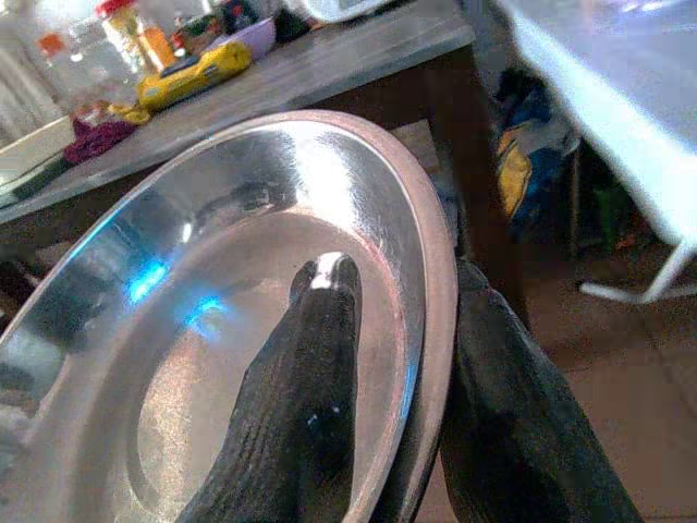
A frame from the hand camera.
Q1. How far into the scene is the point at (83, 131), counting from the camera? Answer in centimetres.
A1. Approx. 85.2 cm

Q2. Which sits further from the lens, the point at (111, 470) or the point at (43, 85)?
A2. The point at (43, 85)

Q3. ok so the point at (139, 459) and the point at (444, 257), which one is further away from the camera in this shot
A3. The point at (139, 459)

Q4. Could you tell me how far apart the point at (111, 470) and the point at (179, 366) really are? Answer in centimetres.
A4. Approx. 4.1 cm

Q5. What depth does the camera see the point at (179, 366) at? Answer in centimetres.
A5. Approx. 17.1 cm

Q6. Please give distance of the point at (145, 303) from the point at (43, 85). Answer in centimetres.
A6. Approx. 143.6 cm

